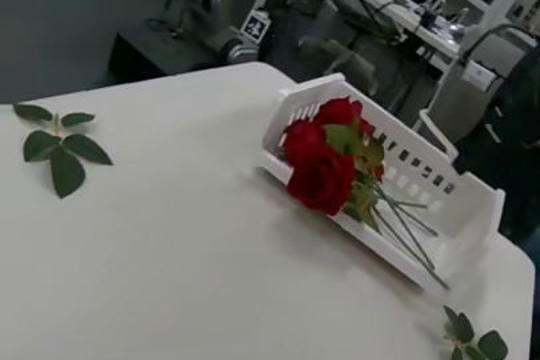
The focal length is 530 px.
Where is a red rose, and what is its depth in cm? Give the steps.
Pixel: (323, 179)
Endpoints: (294, 164), (350, 192)
Size in the image = √((350 − 294)² + (192 − 164)²) = 63 px
Actual size ≈ 8.4 cm
Depth = focal length × actual size / size in the image = 530 × 8.4 / 63 = 70.7 cm
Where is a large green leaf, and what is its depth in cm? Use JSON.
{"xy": [39, 143], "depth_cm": 57.8}
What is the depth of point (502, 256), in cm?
101.4
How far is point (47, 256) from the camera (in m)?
0.480
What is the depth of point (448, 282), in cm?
72.6
